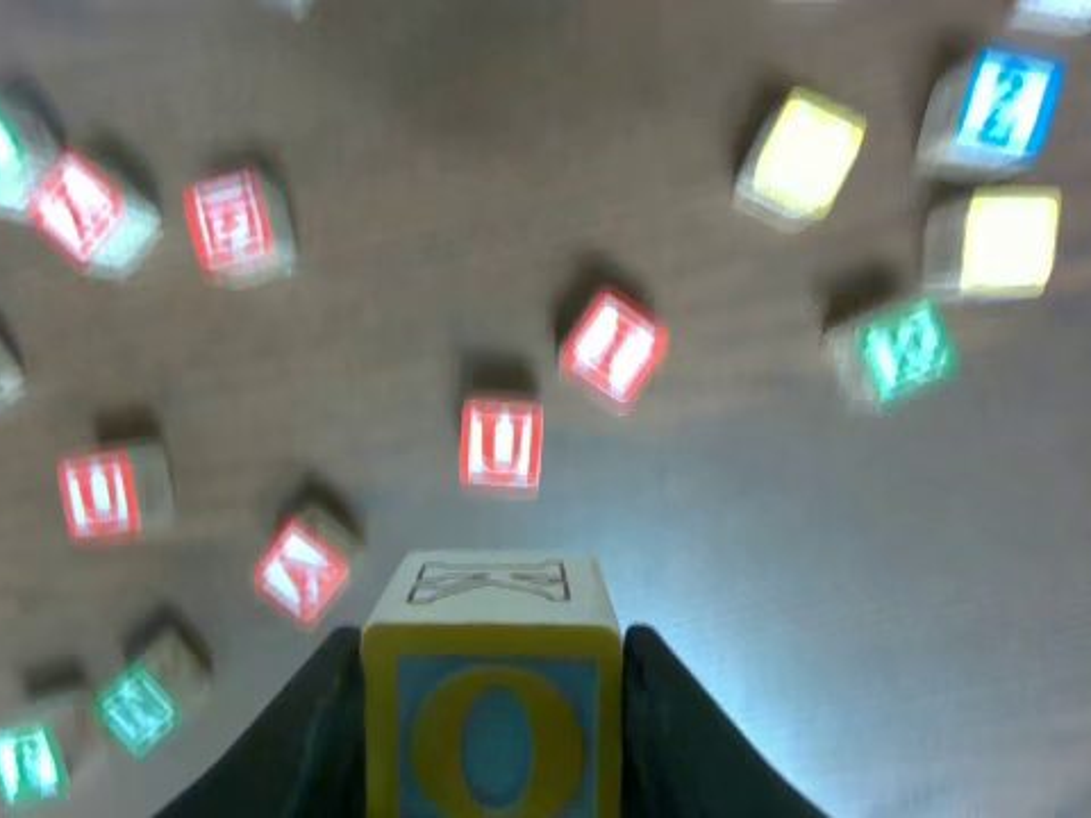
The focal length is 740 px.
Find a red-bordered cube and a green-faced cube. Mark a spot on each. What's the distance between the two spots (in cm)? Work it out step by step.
Red-bordered cube: pixel (501, 462), depth ≈ 27.7 cm
Green-faced cube: pixel (889, 348), depth ≈ 26.6 cm
Offset across the image ≈ 14.6 cm
Depth offset = 27.7 - 26.6 = 1.1 cm
Total distance = sqrt(offset across the image^2 + depth offset^2) = sqrt(14.6^2 + 1.1^2) = 14.6 cm
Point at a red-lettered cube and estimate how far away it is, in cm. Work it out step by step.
Pixel: (112, 478)
Edge pixels: (108, 448), (125, 539)
Size in the image = sqrt((125 - 108)^2 + (539 - 448)^2) = 93 px
True size ≈ 3.7 cm
Depth = focal length * true size / size in the image = 740 * 3.7 / 93 = 29.4 cm
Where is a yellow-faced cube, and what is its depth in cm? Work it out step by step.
Pixel: (803, 155)
Edge pixels: (756, 139), (842, 182)
Size in the image = sqrt((842 - 756)^2 + (182 - 139)^2) = 96 px
True size ≈ 3.4 cm
Depth = focal length * true size / size in the image = 740 * 3.4 / 96 = 26.2 cm
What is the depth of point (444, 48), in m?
0.30
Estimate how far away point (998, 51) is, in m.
0.28
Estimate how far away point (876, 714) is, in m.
0.31
